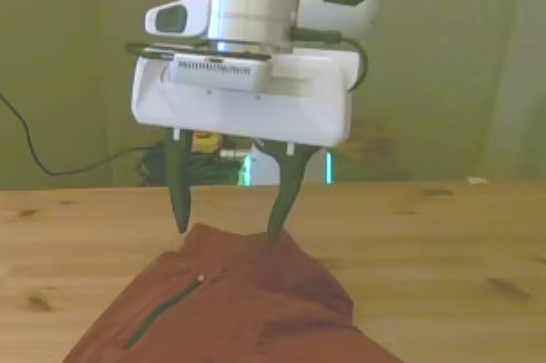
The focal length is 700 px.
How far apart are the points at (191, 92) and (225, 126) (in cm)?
4.4
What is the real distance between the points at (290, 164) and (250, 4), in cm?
13.8
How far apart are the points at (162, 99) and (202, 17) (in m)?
0.09
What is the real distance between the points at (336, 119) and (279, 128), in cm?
5.0
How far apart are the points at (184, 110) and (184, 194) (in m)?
0.08
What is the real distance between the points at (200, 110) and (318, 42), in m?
0.12
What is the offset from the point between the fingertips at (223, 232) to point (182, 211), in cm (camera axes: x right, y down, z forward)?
-3.9, -2.0, 0.1
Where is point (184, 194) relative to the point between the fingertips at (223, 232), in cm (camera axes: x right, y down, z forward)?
-3.7, -3.5, -0.3
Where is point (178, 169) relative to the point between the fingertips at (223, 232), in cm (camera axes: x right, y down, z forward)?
-4.2, -5.9, -0.7
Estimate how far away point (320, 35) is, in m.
0.59
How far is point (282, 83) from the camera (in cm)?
60.0
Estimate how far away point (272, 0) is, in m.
0.57
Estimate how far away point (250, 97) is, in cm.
61.1
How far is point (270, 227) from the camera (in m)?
0.64
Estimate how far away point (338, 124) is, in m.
0.59
